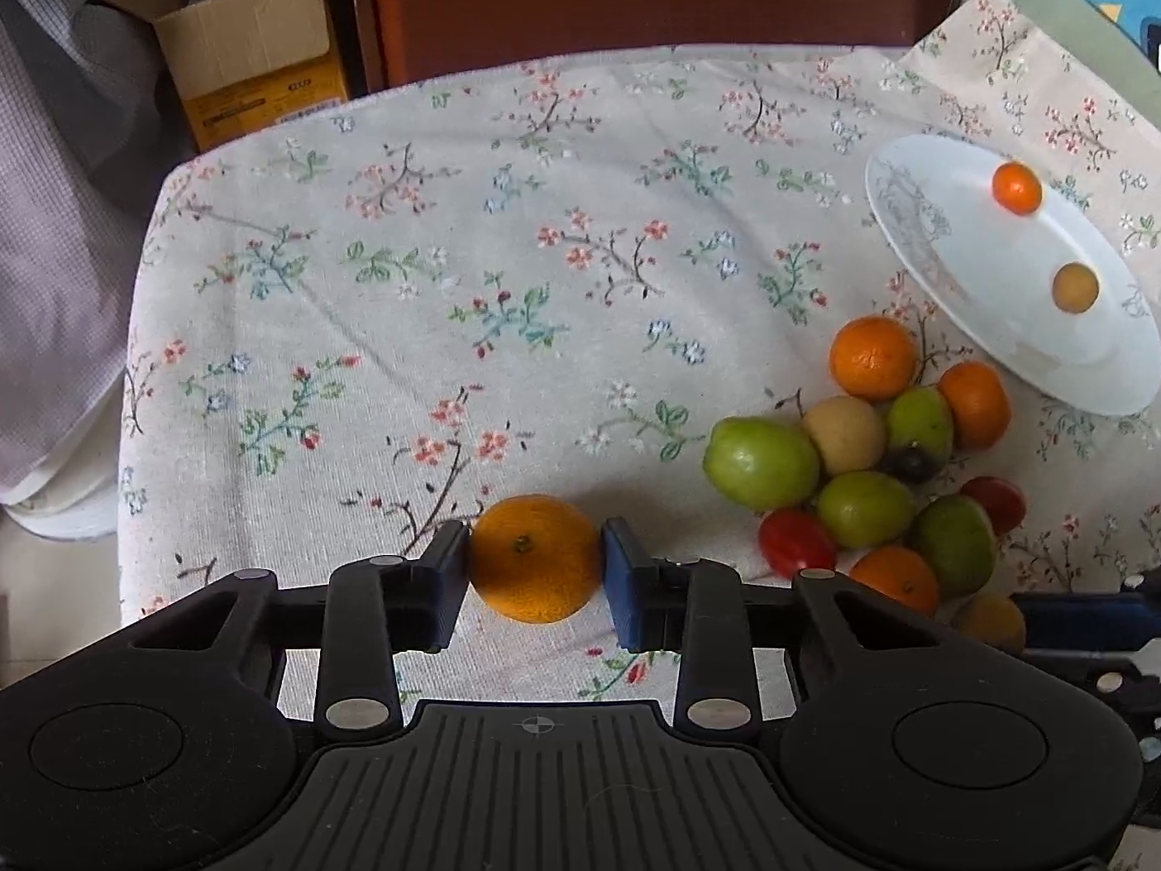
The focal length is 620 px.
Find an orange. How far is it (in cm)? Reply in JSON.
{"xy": [536, 551], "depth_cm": 14.0}
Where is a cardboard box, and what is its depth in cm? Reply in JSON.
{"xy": [250, 58], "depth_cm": 36.2}
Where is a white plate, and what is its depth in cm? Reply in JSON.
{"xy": [981, 260], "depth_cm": 25.1}
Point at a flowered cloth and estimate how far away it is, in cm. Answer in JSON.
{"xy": [412, 308], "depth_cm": 23.0}
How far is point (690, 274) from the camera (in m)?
0.238
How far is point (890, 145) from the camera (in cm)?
29.0
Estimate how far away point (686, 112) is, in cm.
30.9
